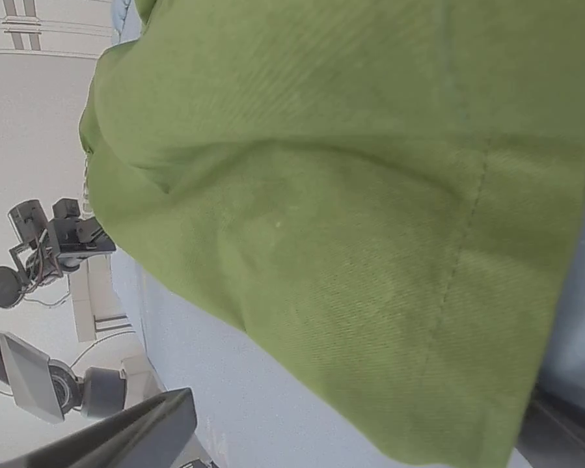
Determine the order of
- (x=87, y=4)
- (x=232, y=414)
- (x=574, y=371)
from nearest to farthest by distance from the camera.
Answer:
(x=574, y=371), (x=232, y=414), (x=87, y=4)

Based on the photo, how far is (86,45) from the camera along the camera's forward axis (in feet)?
6.252

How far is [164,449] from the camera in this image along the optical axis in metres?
0.075

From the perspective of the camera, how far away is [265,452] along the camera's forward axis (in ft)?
0.588

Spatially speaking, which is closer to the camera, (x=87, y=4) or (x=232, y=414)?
(x=232, y=414)

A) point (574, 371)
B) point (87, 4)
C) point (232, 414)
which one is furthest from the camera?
point (87, 4)

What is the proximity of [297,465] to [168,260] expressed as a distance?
5.35 inches

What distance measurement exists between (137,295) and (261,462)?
0.451m

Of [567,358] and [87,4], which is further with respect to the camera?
[87,4]

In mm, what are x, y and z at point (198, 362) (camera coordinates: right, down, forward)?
(-80, 106, 270)

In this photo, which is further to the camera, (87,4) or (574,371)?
(87,4)

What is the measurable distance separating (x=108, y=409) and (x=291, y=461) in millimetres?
434

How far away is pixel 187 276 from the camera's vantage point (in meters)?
0.189

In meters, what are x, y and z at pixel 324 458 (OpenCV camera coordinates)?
(0.011, 0.097, 0.129)

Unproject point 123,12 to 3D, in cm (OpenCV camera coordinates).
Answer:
(-57.9, -71.7, 94.5)

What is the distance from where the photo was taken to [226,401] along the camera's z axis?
0.223 metres

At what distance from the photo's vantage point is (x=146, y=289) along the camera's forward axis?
0.462 metres

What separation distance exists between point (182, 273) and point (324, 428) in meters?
0.115

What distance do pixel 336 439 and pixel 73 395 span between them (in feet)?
1.649

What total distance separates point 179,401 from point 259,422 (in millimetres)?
112

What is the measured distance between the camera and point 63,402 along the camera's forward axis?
428 mm

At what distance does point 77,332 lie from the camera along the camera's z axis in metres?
3.030

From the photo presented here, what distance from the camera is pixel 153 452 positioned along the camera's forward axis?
0.070 m
